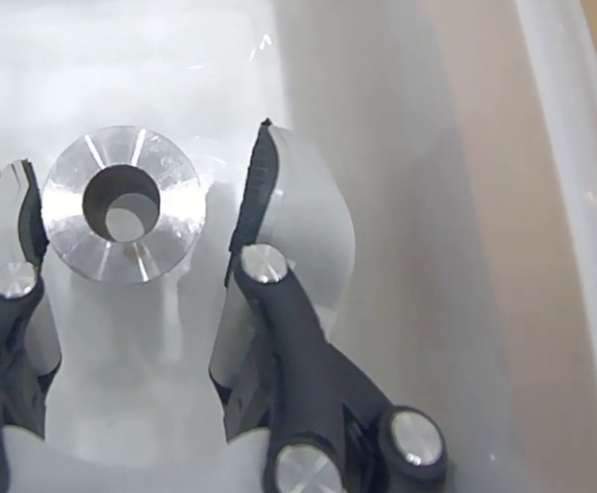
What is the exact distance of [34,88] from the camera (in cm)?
14.0

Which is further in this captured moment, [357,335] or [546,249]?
[357,335]

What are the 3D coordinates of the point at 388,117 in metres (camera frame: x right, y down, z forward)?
(0.021, -0.030, 0.113)

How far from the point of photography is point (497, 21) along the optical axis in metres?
0.08

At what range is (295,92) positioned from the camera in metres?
0.16

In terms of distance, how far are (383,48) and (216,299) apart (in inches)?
3.61

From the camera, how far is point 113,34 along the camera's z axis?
0.15m

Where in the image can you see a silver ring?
(121,253)

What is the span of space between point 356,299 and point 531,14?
0.284 ft

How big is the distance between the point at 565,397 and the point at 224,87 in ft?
0.41

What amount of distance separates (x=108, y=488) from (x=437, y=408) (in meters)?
0.07

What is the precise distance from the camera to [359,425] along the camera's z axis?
0.08 m

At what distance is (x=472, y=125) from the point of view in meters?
0.09

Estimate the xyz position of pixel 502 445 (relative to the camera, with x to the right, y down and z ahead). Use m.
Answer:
(0.034, 0.034, 0.096)

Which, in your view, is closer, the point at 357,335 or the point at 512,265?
the point at 512,265

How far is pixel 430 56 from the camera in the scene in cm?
9.6

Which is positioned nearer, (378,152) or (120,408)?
(378,152)

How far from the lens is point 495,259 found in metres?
0.09
